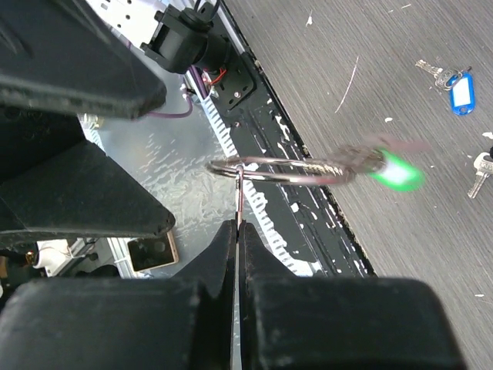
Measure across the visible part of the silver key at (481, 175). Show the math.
Physical span ≈ 4.4 cm
Edge pixels: (478, 191), (486, 152)
Apparent span = √((486 − 478)² + (191 − 152)²) = 40 px
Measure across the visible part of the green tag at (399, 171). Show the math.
Physical span ≈ 3.9 cm
Edge pixels: (391, 188), (405, 161)
Apparent span = √((405 − 391)² + (188 − 161)²) = 30 px
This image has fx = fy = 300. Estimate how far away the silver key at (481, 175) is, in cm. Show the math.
Depth = focal length × physical span / apparent span = 300 × 4.4 / 40 = 33.0 cm
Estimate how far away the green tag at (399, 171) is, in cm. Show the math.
Depth = focal length × physical span / apparent span = 300 × 3.9 / 30 = 39.0 cm
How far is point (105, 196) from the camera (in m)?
0.154
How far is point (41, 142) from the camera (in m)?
0.153
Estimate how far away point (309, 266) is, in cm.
47.0
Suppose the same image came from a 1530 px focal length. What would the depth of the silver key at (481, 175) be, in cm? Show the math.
Depth = focal length × physical span / apparent span = 1530 × 4.4 / 40 = 168.3 cm
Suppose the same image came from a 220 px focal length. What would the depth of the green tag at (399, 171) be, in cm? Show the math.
Depth = focal length × physical span / apparent span = 220 × 3.9 / 30 = 28.6 cm
